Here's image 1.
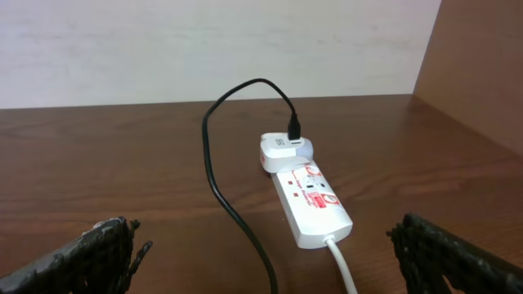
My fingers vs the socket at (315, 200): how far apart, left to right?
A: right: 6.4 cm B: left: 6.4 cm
A
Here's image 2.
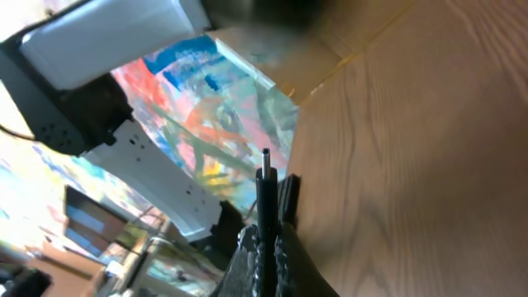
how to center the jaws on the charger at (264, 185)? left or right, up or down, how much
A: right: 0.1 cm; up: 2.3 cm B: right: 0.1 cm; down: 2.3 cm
A
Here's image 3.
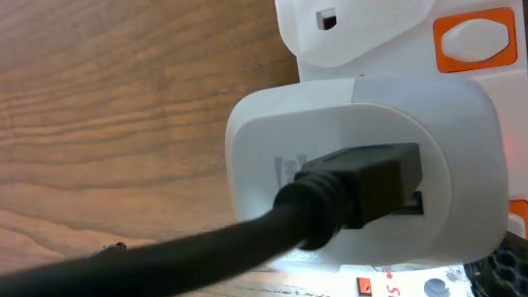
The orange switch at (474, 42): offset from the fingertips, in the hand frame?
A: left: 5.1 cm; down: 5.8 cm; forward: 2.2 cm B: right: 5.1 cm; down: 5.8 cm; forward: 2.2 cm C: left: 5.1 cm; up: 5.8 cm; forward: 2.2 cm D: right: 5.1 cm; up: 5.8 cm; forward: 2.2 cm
D
